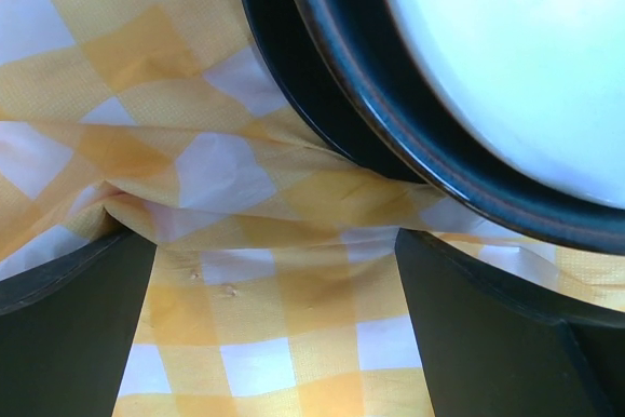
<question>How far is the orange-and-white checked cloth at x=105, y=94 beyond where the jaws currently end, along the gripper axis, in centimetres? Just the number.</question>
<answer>2.2</answer>
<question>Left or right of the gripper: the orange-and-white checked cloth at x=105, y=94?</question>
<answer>left</answer>
